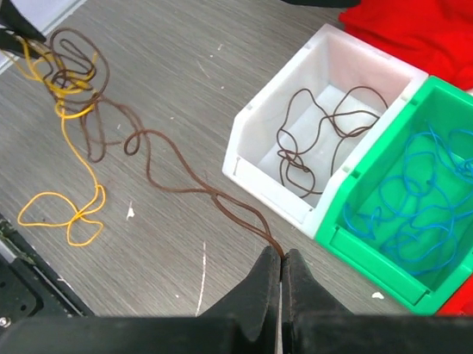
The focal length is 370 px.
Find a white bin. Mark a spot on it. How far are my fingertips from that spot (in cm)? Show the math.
Where the fingertips would meet: pixel (279, 256), depth ≈ 14.9 cm
White bin: pixel (339, 64), depth ≈ 40.0 cm
Forward = object depth − fingertip depth = 40.0 − 14.9 = 25.1 cm
Right of the fingertips ≈ 5.8 cm
Down from the fingertips ≈ -17.6 cm
Distance = √(forward² + right² + down²) = √(25.1² + 5.8² + (-17.6)²) = 31.2 cm
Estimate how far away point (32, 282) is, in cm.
39.9
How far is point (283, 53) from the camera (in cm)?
47.1
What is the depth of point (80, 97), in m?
0.487
